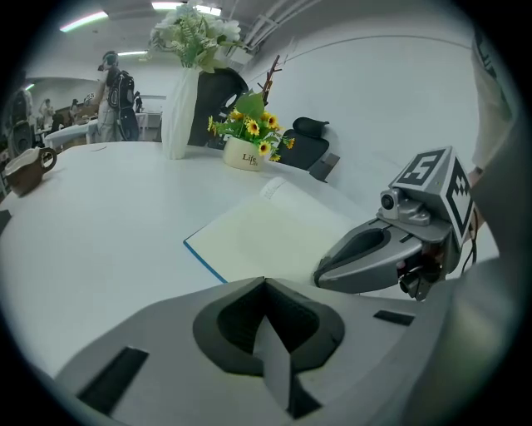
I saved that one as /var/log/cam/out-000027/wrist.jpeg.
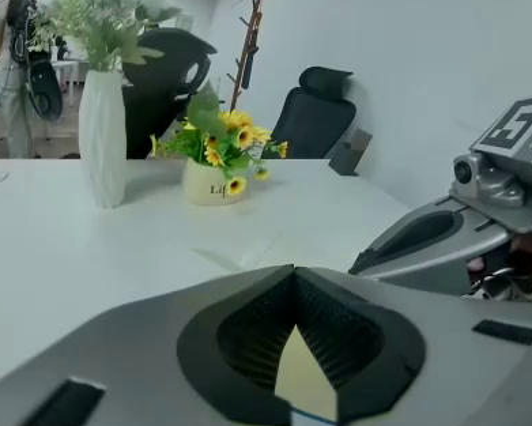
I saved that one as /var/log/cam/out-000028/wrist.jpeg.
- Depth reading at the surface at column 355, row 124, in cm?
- around 88 cm
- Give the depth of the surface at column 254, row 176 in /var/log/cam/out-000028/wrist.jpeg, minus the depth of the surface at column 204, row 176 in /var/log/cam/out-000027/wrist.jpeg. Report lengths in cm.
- 29 cm
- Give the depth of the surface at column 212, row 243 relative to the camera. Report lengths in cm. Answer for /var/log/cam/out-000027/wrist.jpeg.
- around 13 cm
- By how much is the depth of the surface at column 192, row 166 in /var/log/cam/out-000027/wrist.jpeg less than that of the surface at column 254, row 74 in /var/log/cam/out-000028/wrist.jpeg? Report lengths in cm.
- 158 cm
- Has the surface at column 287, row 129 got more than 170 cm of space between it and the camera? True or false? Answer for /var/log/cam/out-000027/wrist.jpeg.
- false
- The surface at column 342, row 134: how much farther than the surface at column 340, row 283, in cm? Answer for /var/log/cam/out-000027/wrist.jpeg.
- around 66 cm
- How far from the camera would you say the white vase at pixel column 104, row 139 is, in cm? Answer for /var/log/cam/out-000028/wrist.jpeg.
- around 25 cm
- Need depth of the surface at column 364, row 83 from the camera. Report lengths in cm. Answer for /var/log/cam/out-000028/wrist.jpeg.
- around 78 cm
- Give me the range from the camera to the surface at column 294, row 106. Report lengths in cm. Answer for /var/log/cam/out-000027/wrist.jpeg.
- around 118 cm
